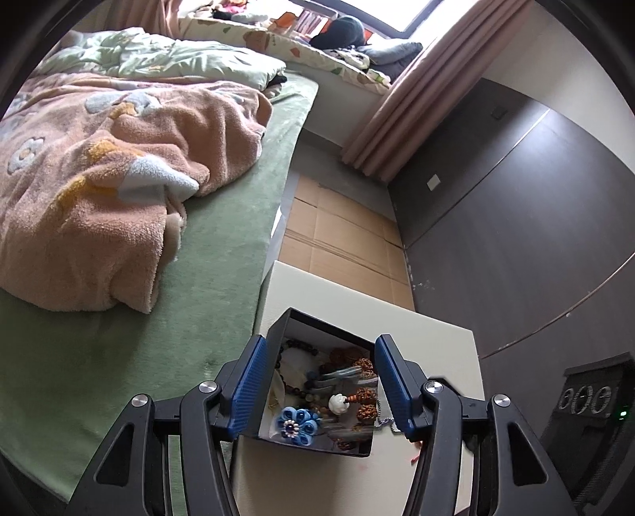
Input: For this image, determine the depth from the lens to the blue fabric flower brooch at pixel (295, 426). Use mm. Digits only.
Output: 179
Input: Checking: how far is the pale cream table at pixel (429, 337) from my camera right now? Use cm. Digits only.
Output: 37.2
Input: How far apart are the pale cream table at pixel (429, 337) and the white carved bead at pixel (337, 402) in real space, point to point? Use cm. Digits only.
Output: 24.3
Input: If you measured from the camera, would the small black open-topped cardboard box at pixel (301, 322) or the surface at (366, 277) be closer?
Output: small black open-topped cardboard box at pixel (301, 322)
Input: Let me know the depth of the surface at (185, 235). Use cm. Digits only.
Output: 25.6
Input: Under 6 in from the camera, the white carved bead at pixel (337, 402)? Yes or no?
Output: No.
